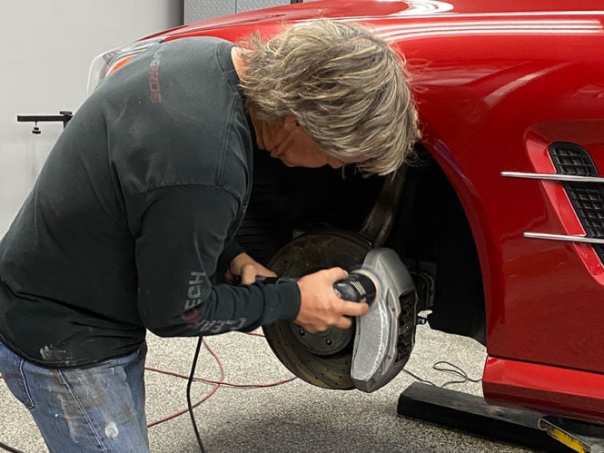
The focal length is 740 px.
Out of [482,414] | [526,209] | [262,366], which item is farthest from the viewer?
[262,366]

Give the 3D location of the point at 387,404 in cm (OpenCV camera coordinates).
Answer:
(28, 59, 244)

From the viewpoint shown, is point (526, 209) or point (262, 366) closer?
point (526, 209)

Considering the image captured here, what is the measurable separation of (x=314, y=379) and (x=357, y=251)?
335mm

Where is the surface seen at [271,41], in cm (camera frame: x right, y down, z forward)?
(-5, -28, 113)

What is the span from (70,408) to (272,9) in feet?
3.32

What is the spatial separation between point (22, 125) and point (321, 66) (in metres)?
2.92

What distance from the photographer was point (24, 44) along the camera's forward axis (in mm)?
3540

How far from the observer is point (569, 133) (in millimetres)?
1181

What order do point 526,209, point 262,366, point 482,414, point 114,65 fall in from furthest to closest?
point 262,366 → point 482,414 → point 114,65 → point 526,209

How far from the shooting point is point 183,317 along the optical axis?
3.73 feet

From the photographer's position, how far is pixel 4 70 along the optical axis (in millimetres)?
3488

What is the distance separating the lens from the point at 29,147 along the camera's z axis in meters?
3.65

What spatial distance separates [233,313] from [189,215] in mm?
231

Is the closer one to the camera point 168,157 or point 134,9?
point 168,157

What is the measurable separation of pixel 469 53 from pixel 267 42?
1.12ft

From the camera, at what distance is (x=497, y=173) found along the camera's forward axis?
4.09 feet

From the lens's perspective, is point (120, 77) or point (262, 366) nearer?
point (120, 77)

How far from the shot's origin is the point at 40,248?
47.4 inches

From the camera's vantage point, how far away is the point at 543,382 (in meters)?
1.28

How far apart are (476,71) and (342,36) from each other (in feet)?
0.90

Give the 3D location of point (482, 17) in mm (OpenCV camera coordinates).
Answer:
(308, -356, 1260)

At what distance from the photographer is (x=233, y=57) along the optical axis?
3.76 feet
